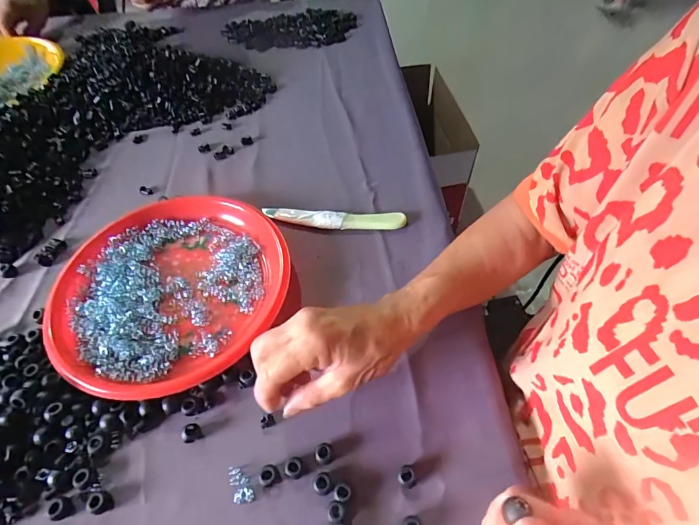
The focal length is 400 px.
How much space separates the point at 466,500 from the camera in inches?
11.86

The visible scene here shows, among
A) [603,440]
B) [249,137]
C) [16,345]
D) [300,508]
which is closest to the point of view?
[603,440]

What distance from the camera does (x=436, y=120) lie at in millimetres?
1223

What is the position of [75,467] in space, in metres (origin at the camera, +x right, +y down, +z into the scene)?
(-0.215, 0.160, 0.314)

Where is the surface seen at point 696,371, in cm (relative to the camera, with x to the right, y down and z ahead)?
(16.4, 5.1, 19.0)

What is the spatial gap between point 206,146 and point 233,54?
12.19 inches

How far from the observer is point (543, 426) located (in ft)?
1.058

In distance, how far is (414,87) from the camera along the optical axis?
1028 mm

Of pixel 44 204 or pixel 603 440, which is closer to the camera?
pixel 603 440

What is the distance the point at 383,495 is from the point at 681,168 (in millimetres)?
280

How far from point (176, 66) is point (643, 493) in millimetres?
700

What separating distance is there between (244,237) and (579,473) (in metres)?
0.365

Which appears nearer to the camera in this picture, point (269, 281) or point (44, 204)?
point (269, 281)

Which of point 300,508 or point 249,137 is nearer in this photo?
point 300,508

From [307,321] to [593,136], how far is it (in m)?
0.233

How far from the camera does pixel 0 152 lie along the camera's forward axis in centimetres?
50.0

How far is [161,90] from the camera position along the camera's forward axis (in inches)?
22.84

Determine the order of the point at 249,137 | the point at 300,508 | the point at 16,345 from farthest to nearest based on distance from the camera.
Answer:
1. the point at 249,137
2. the point at 16,345
3. the point at 300,508

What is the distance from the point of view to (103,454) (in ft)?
1.051

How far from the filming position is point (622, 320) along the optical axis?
227mm

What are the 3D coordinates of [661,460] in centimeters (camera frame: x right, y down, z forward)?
(16.5, 10.5, 21.3)

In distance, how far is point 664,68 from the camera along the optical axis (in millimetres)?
213

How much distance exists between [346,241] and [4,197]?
15.50 inches
